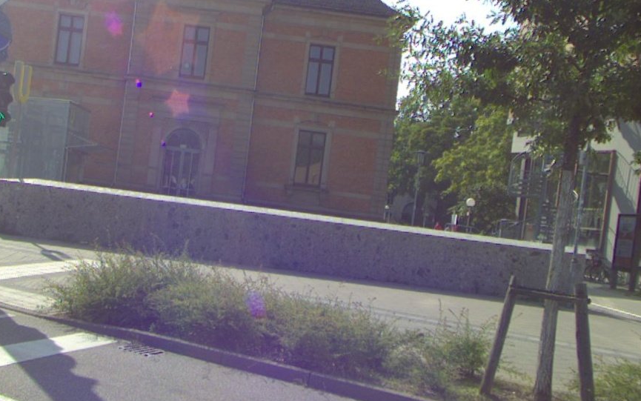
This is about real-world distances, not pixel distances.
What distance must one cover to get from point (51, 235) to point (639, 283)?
23399 mm

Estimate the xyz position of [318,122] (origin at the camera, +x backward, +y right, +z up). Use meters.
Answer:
(-36.06, -0.25, 3.64)

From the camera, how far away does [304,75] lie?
36.0 metres

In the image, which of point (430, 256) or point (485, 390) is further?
point (430, 256)

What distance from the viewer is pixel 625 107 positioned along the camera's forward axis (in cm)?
726

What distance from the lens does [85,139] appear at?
2739cm

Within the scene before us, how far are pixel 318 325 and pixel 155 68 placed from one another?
1114 inches

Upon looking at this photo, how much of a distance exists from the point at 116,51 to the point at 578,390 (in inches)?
1213

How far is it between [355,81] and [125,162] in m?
11.7

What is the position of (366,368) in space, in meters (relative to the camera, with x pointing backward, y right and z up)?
(-8.01, 0.46, -1.73)

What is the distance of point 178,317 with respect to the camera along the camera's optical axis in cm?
857

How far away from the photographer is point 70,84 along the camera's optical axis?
3403 centimetres

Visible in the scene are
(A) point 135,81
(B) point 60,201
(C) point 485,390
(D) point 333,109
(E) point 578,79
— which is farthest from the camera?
(D) point 333,109

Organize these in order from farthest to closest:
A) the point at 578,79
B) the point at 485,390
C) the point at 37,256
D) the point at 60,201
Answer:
the point at 60,201, the point at 37,256, the point at 485,390, the point at 578,79

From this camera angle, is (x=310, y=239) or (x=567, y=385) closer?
(x=567, y=385)

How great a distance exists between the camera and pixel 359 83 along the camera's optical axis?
3642 centimetres

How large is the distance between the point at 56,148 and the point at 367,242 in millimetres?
13115

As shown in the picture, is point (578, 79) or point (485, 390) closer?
point (578, 79)

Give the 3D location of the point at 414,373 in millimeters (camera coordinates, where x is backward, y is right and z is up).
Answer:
(-7682, 911, -1695)

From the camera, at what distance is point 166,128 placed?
112 ft

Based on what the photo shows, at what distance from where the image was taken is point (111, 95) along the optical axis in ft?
113

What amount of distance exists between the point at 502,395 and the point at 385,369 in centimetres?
116

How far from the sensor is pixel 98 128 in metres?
34.3
